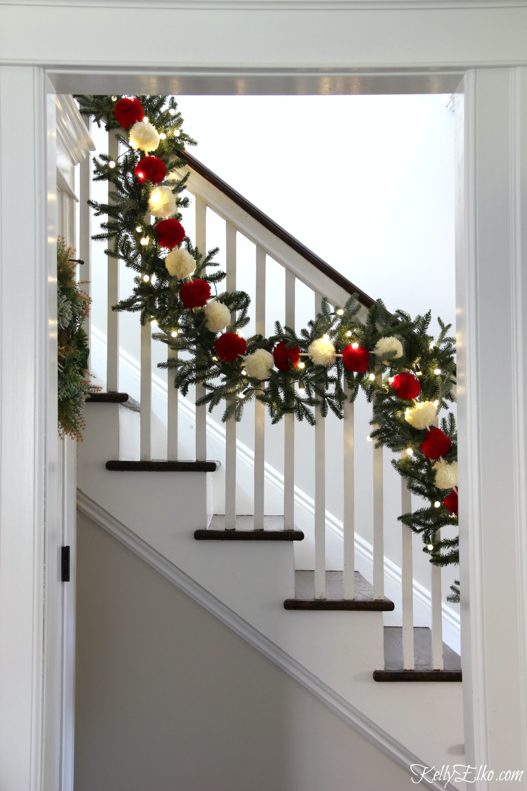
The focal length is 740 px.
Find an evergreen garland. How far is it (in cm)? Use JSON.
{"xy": [305, 371], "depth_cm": 196.5}
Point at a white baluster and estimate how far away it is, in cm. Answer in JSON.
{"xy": [232, 422], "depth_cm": 205.5}
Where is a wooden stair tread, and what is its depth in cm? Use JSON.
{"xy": [162, 466], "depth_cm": 206.4}
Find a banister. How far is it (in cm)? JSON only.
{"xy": [274, 228], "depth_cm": 208.9}
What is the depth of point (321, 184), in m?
2.827
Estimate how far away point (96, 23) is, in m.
1.443
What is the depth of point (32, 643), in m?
1.429
